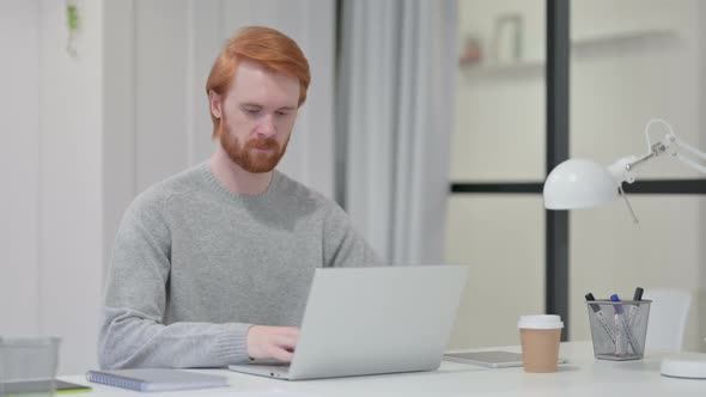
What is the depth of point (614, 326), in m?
2.35
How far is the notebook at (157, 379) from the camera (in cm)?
191.0
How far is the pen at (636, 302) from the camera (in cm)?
234.8
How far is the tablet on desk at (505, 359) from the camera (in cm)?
232.1
